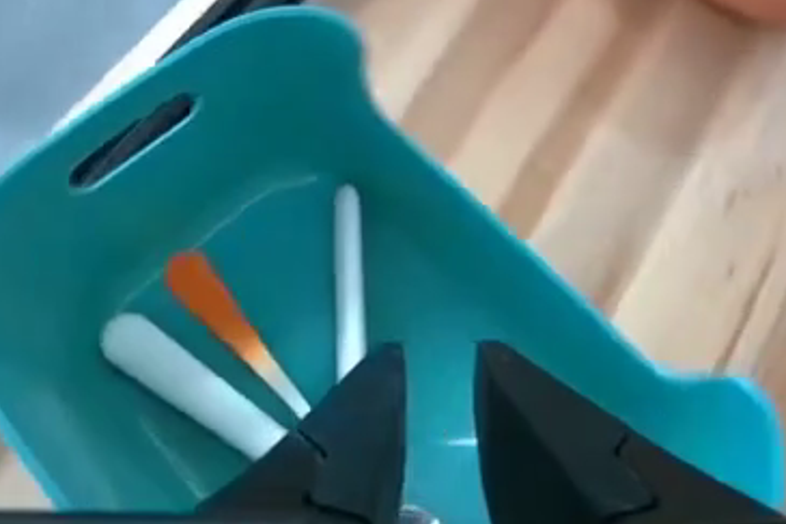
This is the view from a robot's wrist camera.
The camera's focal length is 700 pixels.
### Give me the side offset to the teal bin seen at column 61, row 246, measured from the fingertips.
For the teal bin: 11.3 cm to the left.

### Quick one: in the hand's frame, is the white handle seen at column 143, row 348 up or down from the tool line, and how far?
The up/down offset of the white handle seen at column 143, row 348 from the tool axis, in the gripper's frame, is 5.3 cm down.

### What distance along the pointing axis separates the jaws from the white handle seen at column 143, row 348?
11.1 cm forward.

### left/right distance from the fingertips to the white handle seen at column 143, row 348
For the white handle seen at column 143, row 348: 9.1 cm to the left.

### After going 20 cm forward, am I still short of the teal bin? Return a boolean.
False

